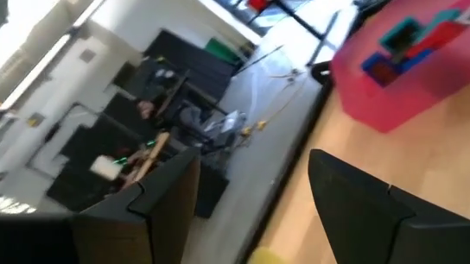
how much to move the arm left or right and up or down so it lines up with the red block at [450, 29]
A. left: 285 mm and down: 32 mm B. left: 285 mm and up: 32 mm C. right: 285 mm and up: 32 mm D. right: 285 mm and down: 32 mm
C. right: 285 mm and up: 32 mm
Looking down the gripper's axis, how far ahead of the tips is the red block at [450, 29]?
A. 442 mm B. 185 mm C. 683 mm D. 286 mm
D. 286 mm
